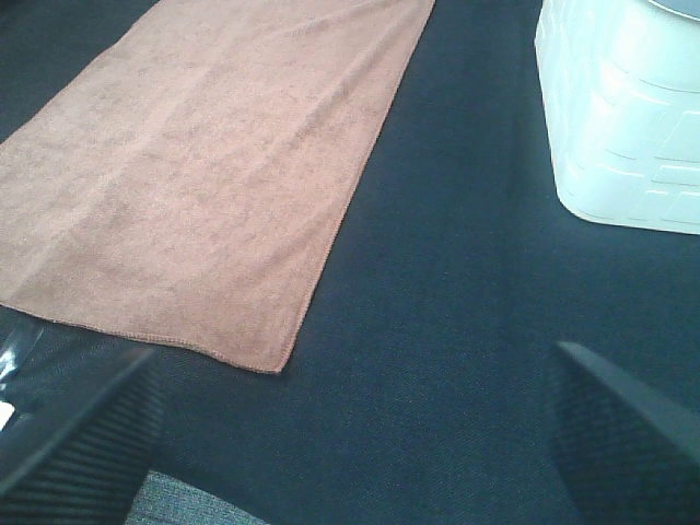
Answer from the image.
(1) Tell me how far into the scene pixel [537, 242] sits, measured from the camera. Measure in mm. Roughly is fine.
Solution: 421 mm
(2) Judging by depth only, is pixel [186, 497] nearer to the viewer than pixel [330, 96]? (Y/N)
Solution: Y
(3) How far is pixel [431, 329] from where the picture was taken? Measure in mm. Roughly is fine.
Solution: 374 mm
(4) What distance separates pixel [553, 41] from the camera? Measure in mm. Roughly is fine.
Solution: 490 mm
(5) How far away does pixel [106, 53] sit from the point where this was shot? Measure in mm. Roughly is fine.
Solution: 553 mm
(6) what is distance of pixel [397, 78] to the camera
Measure in mm. Roughly is fine.
Solution: 541 mm
